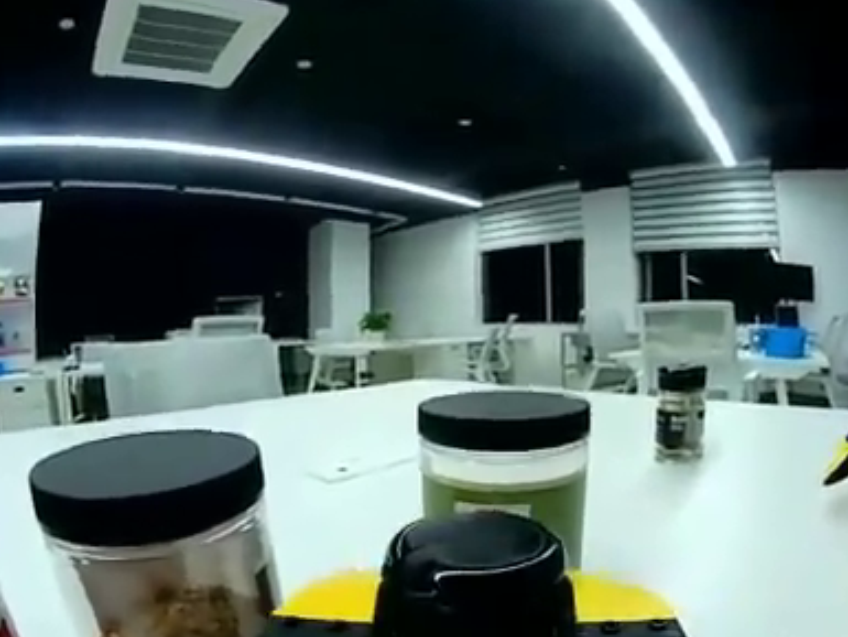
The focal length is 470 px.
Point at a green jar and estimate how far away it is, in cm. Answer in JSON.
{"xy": [503, 450], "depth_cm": 18.9}
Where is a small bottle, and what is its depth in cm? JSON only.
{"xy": [679, 422], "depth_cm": 48.0}
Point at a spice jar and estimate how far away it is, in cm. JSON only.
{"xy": [155, 521], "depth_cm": 9.4}
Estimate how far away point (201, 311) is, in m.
4.635
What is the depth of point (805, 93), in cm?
231.6
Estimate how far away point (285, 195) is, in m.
4.991
